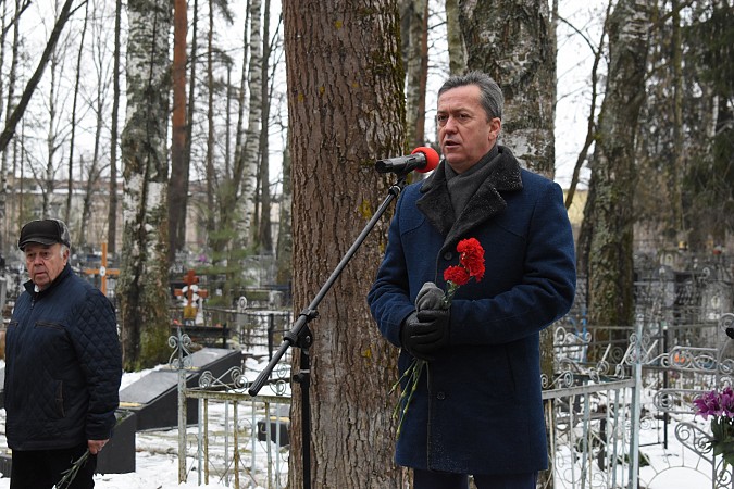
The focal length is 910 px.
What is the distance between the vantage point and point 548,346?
6.28 m

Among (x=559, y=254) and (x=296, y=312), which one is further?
(x=296, y=312)

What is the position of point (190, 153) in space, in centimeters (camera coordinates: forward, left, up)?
(3212, 623, 321)

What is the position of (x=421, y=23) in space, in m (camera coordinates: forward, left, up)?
(16.17, -0.97, 3.94)

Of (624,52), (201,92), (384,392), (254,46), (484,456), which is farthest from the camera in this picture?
(201,92)

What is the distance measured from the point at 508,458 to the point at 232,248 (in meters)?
17.6

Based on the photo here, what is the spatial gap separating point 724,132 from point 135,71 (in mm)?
14255

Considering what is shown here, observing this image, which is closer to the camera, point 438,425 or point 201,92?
point 438,425

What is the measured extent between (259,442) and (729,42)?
637 inches

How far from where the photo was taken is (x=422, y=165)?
3357 mm

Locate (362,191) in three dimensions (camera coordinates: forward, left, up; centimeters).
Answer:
(429, 2, 25)

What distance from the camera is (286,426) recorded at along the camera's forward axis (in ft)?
26.3

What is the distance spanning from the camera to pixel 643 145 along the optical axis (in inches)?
909

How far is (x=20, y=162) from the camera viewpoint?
40.2 metres

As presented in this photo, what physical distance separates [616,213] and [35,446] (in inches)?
383

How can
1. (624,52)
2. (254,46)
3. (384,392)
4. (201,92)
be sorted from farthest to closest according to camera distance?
(201,92) > (254,46) > (624,52) > (384,392)

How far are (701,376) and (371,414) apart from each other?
7791mm

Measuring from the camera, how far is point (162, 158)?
41.0ft

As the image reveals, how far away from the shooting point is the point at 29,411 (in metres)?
4.40

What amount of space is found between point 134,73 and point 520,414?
1090 centimetres

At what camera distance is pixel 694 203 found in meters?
22.0

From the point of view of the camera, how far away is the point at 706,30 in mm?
20719
